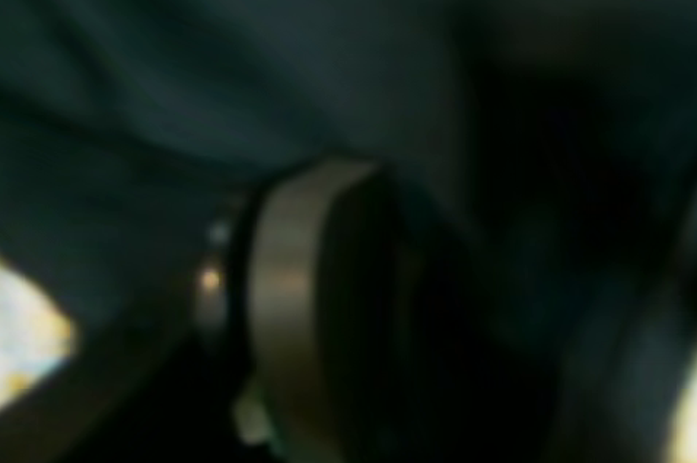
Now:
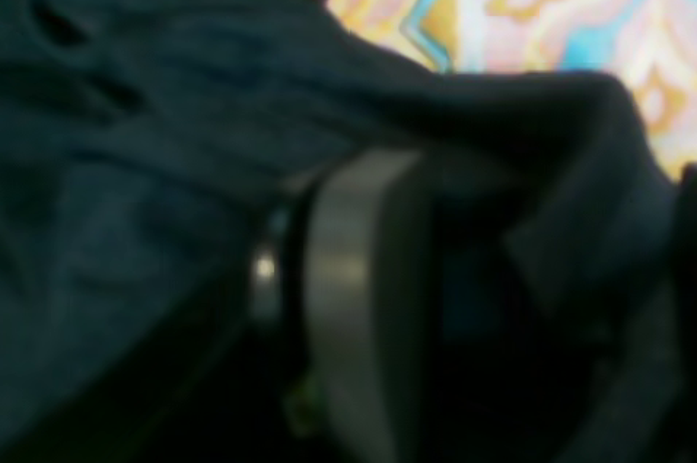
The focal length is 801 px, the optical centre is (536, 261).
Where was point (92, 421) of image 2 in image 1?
on the gripper
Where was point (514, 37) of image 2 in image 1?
out of view
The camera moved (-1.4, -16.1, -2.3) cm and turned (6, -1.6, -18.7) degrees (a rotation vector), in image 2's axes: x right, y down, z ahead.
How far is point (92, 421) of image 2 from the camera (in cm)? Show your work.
In image 1: it moves with the camera, so can't triangulate
Depth: about 6.9 cm
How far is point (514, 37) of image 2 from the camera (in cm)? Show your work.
In image 1: out of view, so can't triangulate
Depth: about 19.1 cm
